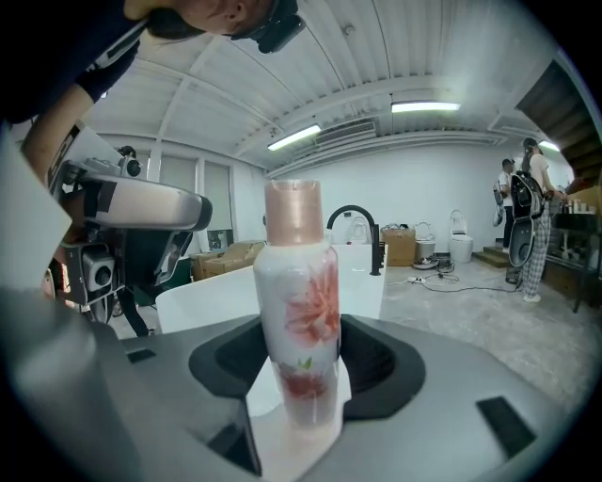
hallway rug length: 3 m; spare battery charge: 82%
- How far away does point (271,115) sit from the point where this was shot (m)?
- Around 2.07 meters.
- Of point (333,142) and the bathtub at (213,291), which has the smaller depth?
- The bathtub at (213,291) sits closer.
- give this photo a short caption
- floral item up close in a busy workroom
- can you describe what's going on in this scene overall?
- a white bottle with a pink flower design stands upright right in front of a gripper, inside a bright room with white walls and a concrete floor. a person leans in from the top left, and a couple of other people wearing backpack-like gear stand on the right. there are also cardboard boxes, a toilet and a black faucet in the background.
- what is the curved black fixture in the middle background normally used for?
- it's normally used to run water.
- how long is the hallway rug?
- the hallway rug is 3 m long.
